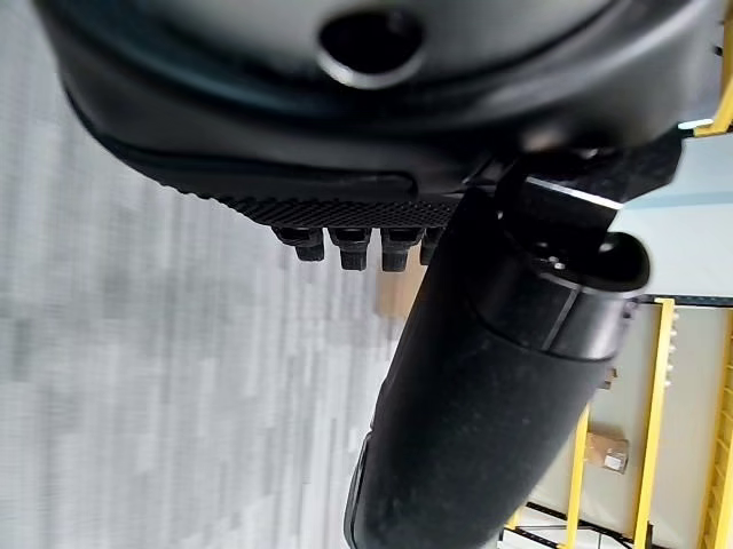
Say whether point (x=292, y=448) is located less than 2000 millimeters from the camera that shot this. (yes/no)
Yes.
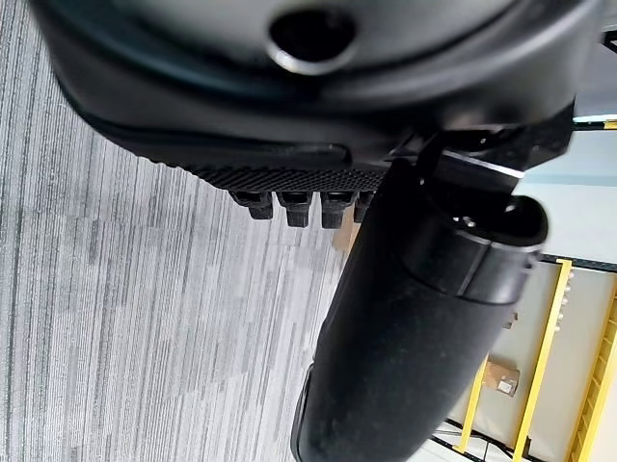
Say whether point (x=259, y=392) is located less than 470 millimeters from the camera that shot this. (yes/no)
No.
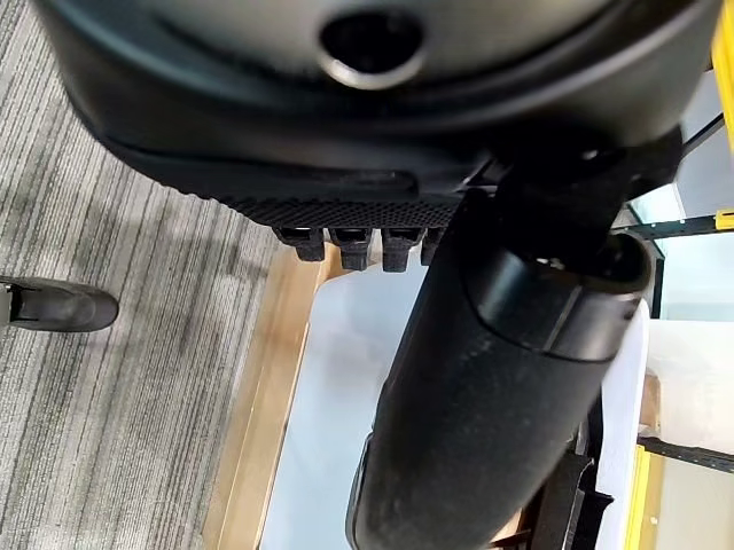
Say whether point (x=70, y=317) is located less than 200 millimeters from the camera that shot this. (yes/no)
No.
